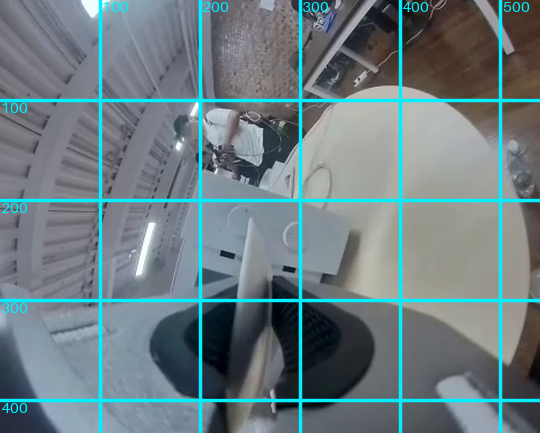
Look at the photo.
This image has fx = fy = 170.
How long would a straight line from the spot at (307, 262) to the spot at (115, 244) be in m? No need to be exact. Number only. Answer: 3.36
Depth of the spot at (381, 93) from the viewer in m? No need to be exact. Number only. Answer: 0.26
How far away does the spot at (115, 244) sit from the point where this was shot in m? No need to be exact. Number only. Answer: 2.34
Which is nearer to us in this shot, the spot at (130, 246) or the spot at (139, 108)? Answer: spot at (139, 108)
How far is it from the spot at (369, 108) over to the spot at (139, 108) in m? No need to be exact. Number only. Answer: 3.35
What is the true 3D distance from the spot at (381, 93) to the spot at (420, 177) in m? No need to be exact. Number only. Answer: 0.21
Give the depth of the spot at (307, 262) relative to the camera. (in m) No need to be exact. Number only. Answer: 0.26
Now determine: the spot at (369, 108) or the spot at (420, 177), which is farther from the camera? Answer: spot at (369, 108)
